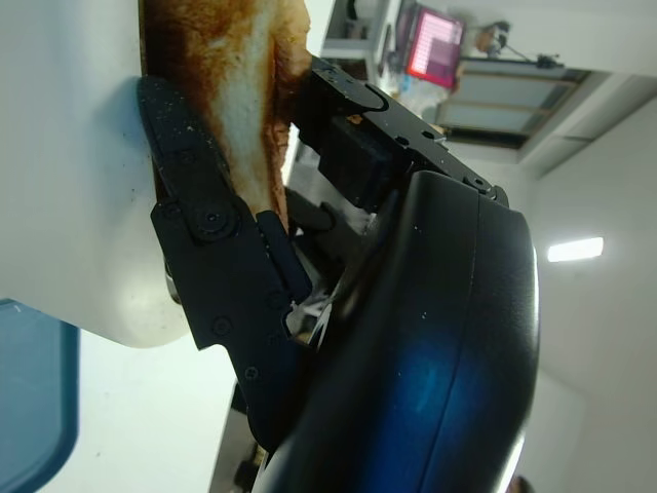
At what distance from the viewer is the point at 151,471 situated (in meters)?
0.380

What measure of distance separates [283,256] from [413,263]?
3.2cm

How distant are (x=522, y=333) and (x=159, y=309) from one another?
0.110 metres

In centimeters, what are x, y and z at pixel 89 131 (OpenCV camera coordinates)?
(-6.0, -2.9, 8.0)

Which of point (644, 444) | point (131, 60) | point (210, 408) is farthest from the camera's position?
point (644, 444)

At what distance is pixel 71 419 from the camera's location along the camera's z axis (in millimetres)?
252

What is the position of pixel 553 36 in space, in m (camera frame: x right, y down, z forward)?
(1.661, -1.440, 2.118)

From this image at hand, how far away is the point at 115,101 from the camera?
82 millimetres

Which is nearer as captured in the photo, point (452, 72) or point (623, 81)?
point (452, 72)

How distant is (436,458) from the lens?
5.0 centimetres

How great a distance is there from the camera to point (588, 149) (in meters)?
3.108

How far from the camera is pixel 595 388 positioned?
2.414 meters

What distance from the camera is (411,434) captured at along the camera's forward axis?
5.1 cm

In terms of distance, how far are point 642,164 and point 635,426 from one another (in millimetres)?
1975

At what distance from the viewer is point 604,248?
2660 mm

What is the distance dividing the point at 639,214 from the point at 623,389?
1.340 meters

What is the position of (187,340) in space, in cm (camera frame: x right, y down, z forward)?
(-16.7, 12.7, 39.4)

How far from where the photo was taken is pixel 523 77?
118.79 inches

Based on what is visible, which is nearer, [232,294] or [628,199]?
[232,294]

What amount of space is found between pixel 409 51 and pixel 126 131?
1.373 metres

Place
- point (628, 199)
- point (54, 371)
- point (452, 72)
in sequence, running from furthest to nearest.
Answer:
point (628, 199)
point (452, 72)
point (54, 371)

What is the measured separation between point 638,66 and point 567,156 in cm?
147.3

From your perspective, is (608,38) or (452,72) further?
(608,38)
